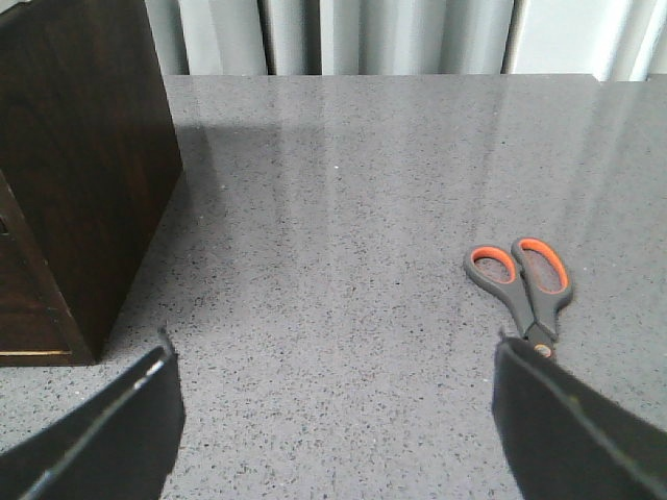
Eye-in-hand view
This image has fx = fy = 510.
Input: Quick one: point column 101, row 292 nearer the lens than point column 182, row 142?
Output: Yes
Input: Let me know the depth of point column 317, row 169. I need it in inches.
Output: 21.0 inches
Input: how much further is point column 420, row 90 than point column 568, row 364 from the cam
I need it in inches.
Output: 13.4 inches
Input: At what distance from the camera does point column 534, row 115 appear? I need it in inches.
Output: 24.4 inches
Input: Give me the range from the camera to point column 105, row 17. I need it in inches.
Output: 14.0 inches
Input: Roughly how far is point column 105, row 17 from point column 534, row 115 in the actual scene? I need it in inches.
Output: 18.8 inches
